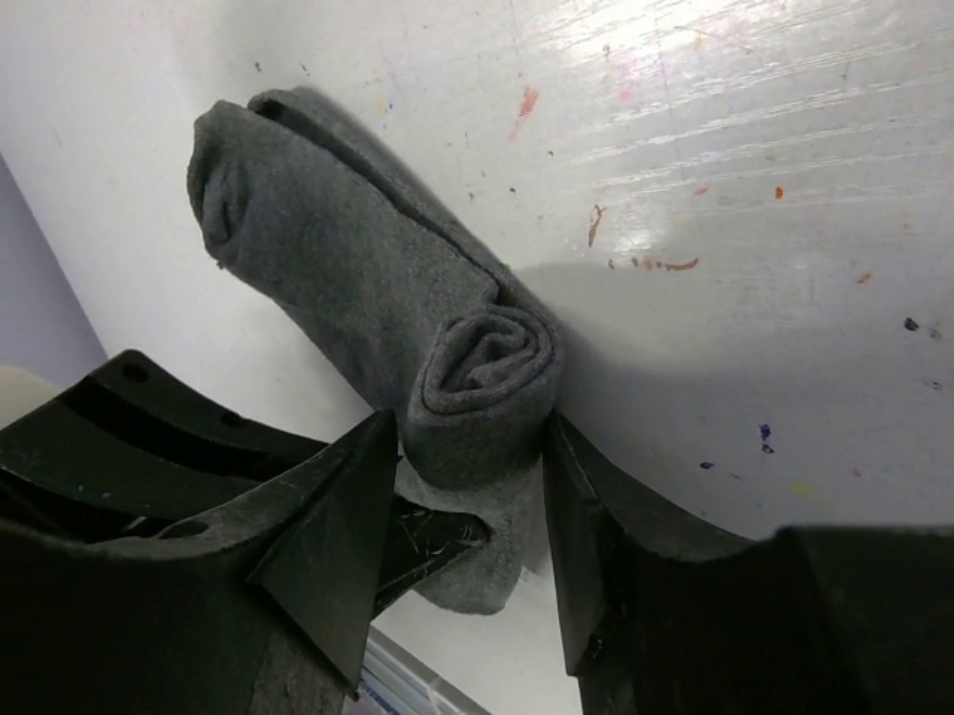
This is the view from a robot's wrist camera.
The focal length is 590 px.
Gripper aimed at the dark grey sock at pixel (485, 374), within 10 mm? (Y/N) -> N
